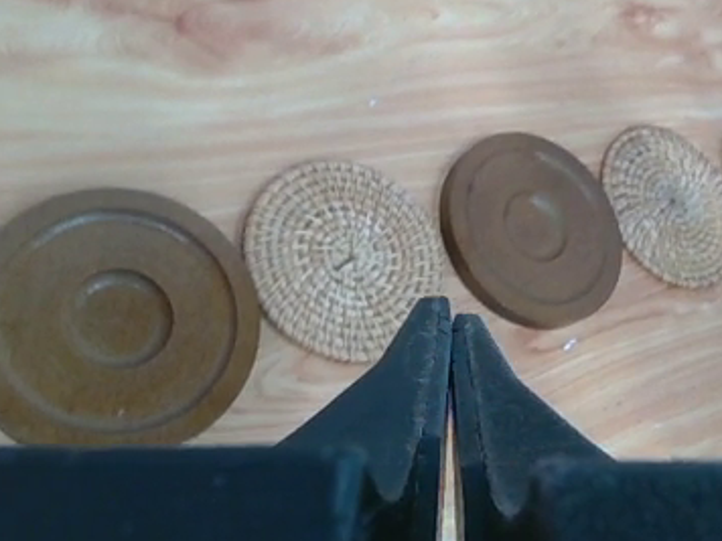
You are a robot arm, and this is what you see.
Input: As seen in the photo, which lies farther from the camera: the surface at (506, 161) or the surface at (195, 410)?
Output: the surface at (506, 161)
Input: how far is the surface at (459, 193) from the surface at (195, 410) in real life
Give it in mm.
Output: 168 millimetres
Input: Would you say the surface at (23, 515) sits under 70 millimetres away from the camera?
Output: yes
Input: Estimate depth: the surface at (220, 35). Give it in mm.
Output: 390 millimetres
